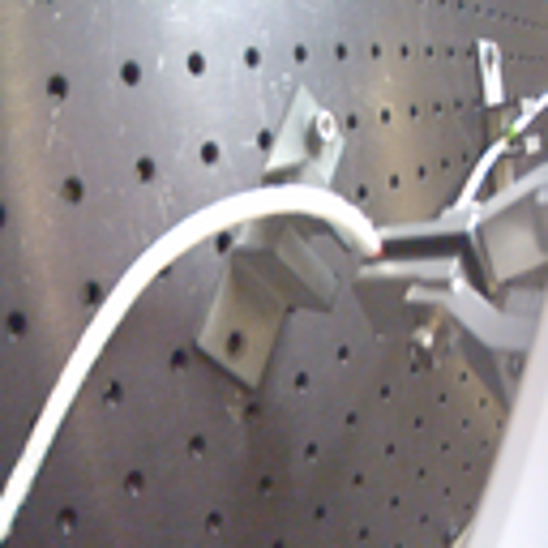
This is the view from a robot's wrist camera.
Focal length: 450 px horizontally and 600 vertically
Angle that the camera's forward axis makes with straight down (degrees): 36
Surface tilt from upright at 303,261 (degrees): 86
